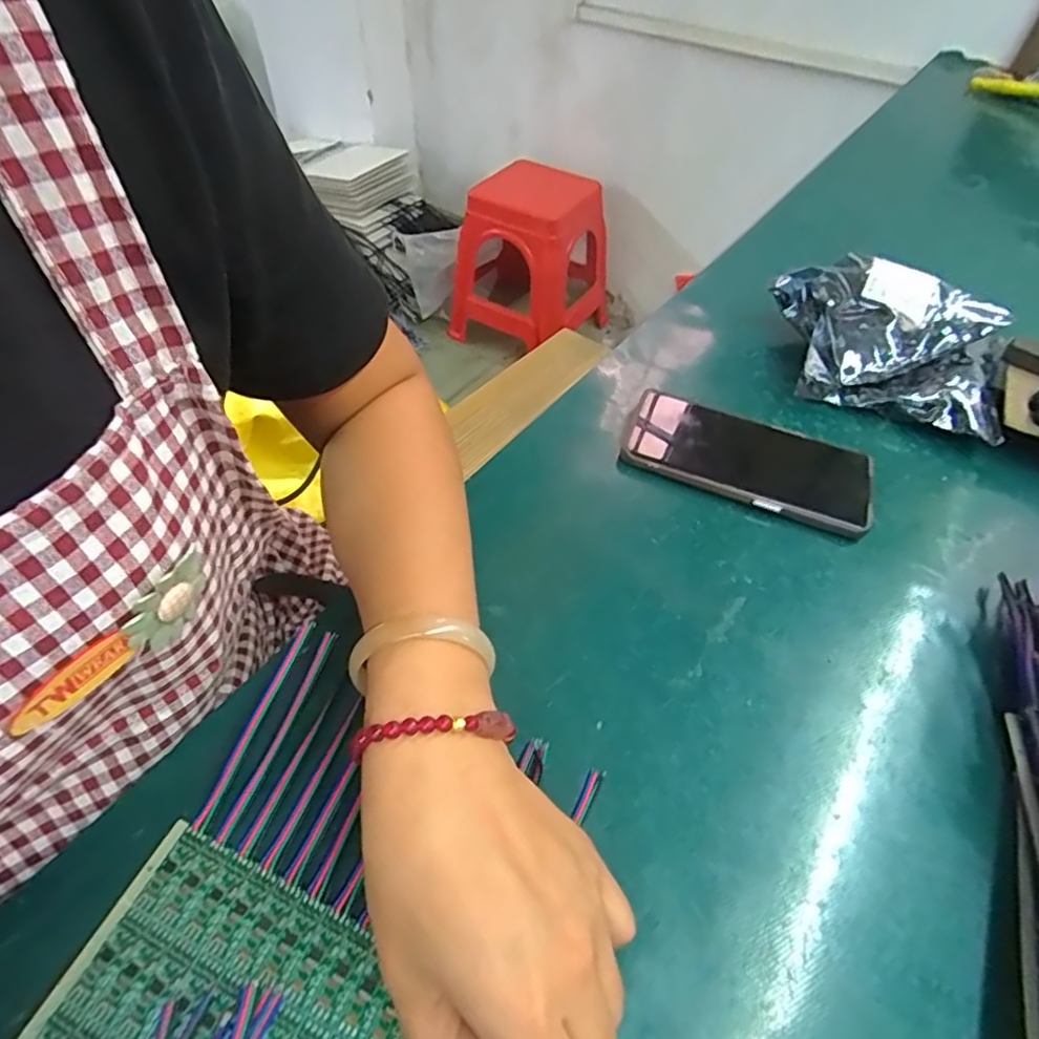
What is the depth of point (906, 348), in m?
0.427
